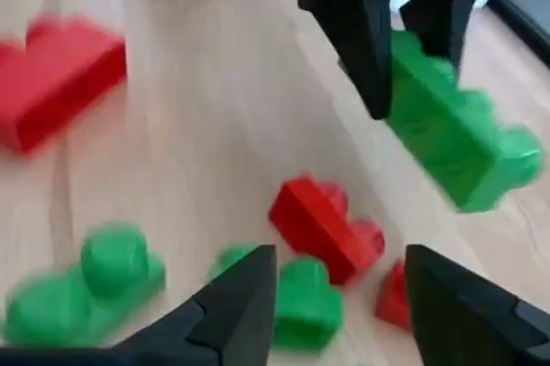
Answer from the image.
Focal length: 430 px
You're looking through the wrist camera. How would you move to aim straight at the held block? Right by 5.4cm, up by 1.4cm
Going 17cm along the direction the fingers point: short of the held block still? No
